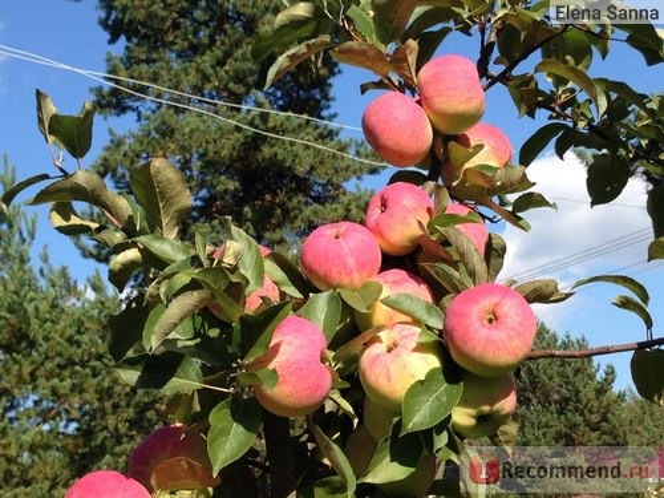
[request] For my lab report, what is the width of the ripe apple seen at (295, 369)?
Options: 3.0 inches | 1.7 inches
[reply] 3.0 inches
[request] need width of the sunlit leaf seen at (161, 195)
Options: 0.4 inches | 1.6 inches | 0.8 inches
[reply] 1.6 inches
